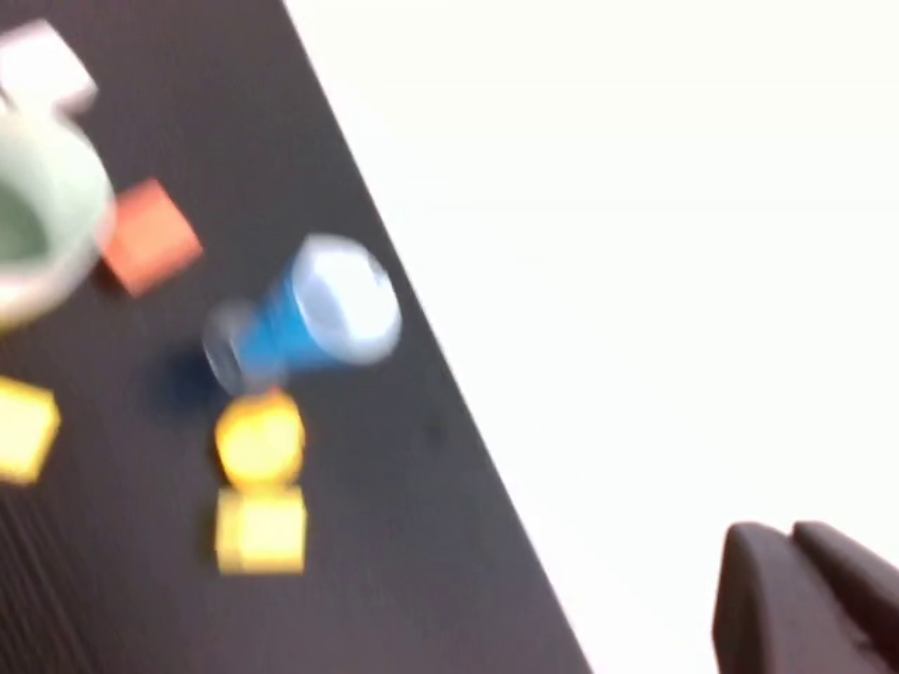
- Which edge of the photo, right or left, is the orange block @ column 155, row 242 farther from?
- Right.
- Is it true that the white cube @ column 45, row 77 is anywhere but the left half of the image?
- No.
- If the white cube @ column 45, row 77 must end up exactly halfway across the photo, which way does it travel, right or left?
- Right.
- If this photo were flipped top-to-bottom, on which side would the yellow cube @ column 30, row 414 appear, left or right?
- Left.
